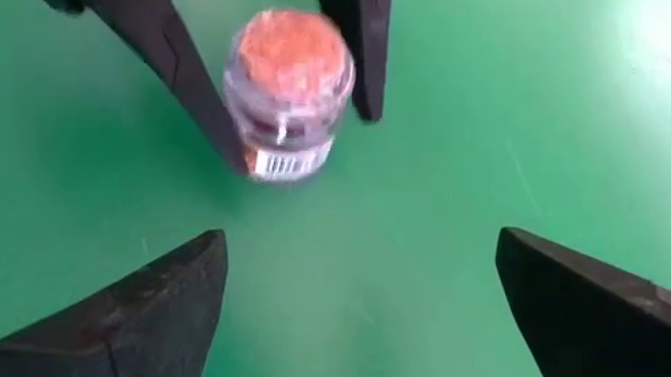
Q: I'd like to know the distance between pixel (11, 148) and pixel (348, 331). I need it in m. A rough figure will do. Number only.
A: 0.14
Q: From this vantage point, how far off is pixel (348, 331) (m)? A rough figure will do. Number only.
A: 0.16
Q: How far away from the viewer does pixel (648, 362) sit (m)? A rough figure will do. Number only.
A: 0.07
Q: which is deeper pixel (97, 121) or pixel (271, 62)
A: pixel (97, 121)
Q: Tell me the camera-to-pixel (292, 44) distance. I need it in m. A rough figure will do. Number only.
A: 0.13
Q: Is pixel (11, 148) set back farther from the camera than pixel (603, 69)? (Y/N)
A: N
